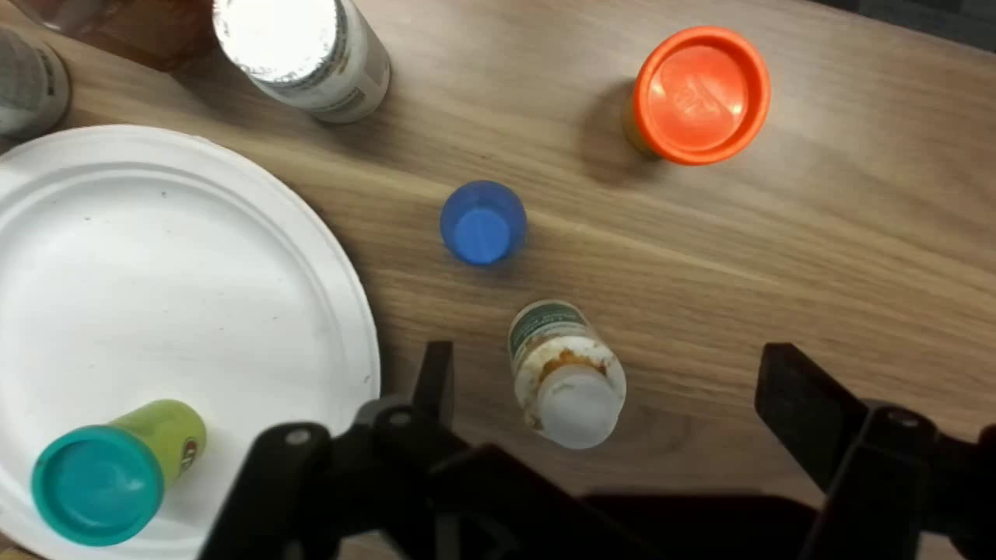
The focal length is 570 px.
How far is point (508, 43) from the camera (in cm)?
26.4
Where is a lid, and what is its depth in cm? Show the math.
Position in the image: (703, 84)
Edges: (633, 95), (769, 95)
Size in pixels = 769 - 633 = 136 px
Actual size ≈ 5.1 cm
Distance from the camera = focal length × actual size / size in pixels = 570 × 5.1 / 136 = 21.4 cm
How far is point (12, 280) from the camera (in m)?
0.27
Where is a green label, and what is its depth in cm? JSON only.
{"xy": [551, 313], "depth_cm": 24.7}
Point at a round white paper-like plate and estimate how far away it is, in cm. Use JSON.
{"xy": [181, 290], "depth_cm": 27.6}
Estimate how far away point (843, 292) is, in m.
0.29
